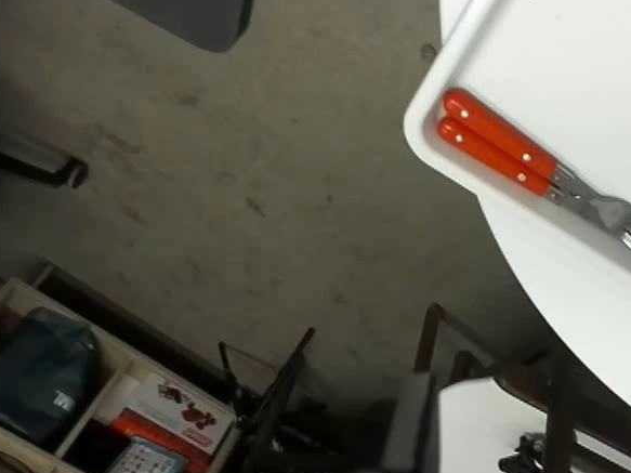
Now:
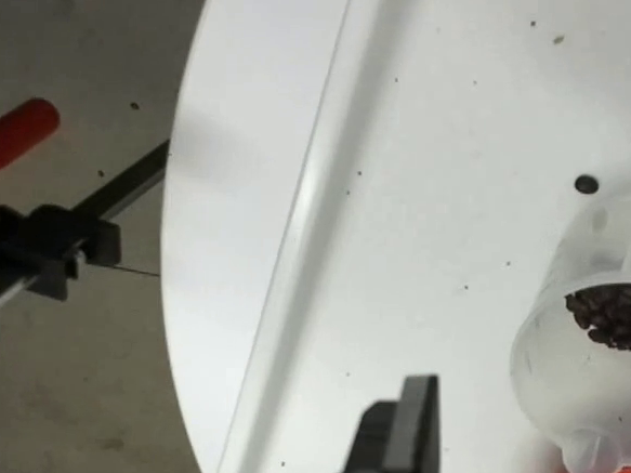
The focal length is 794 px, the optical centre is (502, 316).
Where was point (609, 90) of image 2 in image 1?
out of view
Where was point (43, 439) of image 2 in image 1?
[117, 84]
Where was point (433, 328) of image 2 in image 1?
out of view
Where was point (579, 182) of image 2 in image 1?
out of view
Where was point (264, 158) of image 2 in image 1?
out of view
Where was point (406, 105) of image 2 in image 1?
out of view
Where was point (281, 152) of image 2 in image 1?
out of view
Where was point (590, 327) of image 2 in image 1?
out of view
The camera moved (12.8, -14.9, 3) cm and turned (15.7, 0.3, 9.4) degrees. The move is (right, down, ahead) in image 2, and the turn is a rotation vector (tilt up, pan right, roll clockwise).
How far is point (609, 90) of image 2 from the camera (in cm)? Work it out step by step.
Same point in image 1: out of view, so can't triangulate
Depth ≈ 32.0 cm
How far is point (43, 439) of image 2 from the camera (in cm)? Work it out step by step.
Same point in image 1: (117, 84)
Lens distortion: small
Without the rotation = (117, 84) rotated by (-15.7, -0.3, -9.4) degrees = (109, 370)
Parallax in y = 370 - 439 = -69 px
Pixels from centre = 370 - 316 = 54 px
Depth = (focal length · move down - pixels from centre · move ahead) / parallax = (794 · (-14.9) - 54 · 3) / (-69) = (-11830.6 - 162) / (-69) = -11992.6 / (-69) = 173.8 cm
